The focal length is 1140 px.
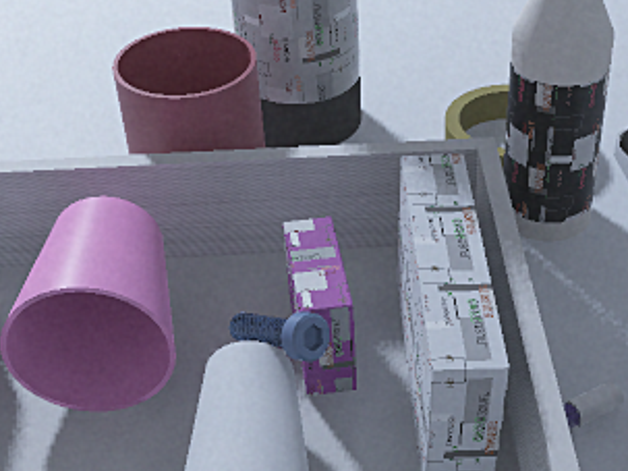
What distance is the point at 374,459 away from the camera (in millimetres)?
595

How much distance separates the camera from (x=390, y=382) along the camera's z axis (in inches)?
25.20

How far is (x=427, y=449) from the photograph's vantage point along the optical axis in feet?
1.798

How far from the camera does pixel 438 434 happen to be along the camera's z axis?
1.776ft

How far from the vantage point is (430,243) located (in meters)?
0.590

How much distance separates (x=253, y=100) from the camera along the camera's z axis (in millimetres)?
725

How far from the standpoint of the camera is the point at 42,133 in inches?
34.28

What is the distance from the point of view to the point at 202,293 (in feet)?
2.333
